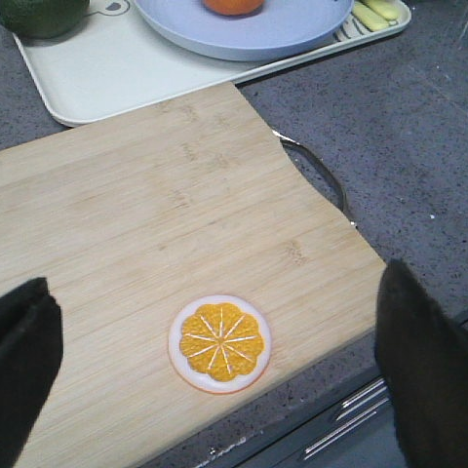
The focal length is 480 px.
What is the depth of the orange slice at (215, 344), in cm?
27.6
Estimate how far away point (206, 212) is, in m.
0.331
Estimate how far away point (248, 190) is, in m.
0.345
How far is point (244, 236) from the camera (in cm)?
32.0
